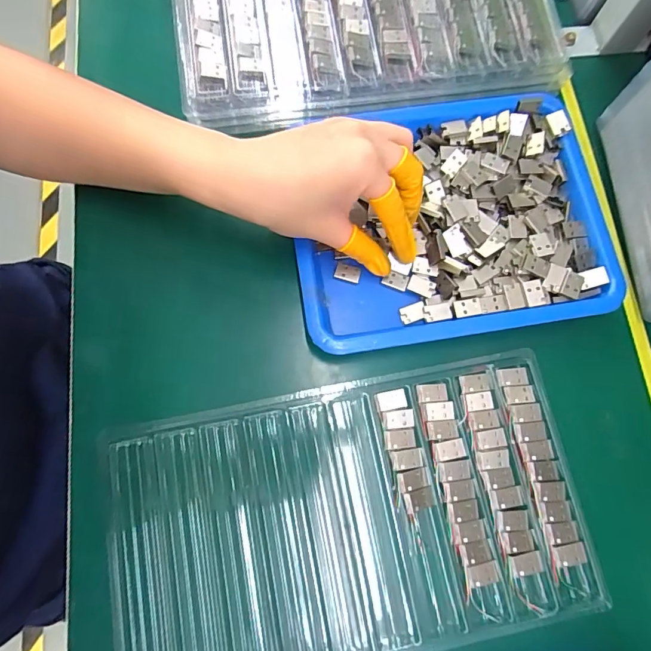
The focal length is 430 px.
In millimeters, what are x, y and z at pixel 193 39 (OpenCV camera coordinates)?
(-99, -216, 323)

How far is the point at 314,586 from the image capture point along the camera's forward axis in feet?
0.866

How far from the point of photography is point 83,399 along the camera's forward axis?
0.940 ft

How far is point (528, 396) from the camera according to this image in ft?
0.940

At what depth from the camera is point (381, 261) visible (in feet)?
0.937

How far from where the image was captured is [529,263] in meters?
0.289

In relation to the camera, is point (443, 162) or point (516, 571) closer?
point (516, 571)

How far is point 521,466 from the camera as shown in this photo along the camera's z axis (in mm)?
276

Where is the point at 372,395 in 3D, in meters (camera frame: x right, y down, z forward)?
(0.032, 0.046, 0.287)

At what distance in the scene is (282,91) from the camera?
0.320 meters

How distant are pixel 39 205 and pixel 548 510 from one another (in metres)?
1.272

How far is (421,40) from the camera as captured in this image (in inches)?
12.97

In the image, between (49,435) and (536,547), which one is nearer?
(536,547)

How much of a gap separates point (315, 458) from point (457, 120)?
0.863ft

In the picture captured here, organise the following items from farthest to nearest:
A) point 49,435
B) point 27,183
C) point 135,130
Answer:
point 27,183
point 49,435
point 135,130

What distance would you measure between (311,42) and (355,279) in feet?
0.616

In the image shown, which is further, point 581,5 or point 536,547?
point 581,5

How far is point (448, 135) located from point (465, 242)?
8.3cm

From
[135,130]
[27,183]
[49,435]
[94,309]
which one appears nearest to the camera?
[135,130]

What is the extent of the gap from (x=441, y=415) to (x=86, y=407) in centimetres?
23.5

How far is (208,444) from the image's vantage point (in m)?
0.278

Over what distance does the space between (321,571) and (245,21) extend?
1.302 feet

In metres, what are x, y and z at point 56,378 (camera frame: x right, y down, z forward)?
(-0.227, 0.045, 0.362)
